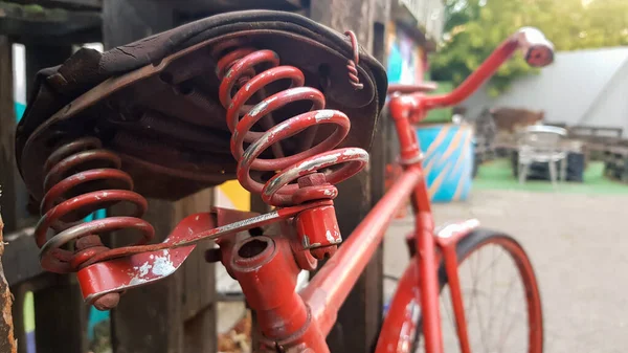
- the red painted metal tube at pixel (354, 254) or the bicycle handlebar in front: the red painted metal tube
